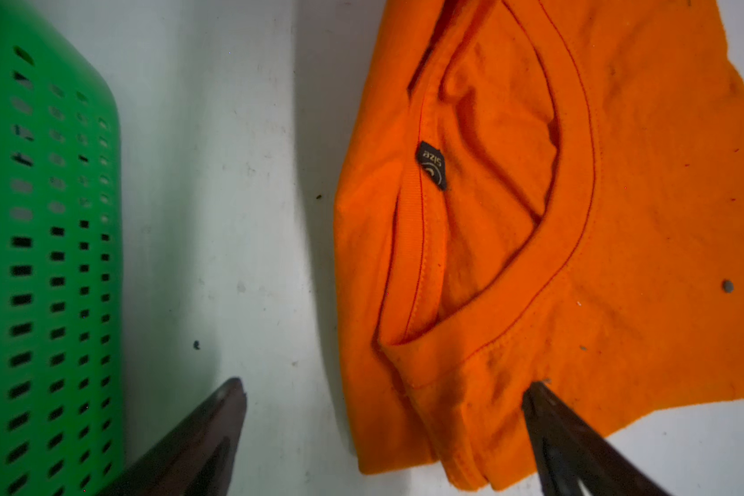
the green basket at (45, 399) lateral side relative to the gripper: left
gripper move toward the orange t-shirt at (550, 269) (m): 0.07 to the right; 0.01 up; 0.05 forward
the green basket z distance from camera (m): 0.09
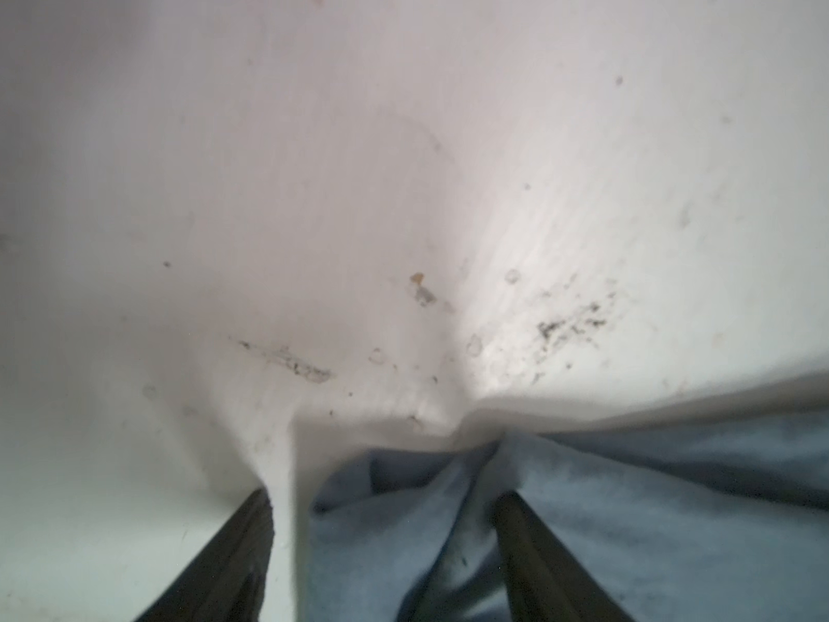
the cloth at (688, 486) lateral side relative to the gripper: right
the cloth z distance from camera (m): 0.09
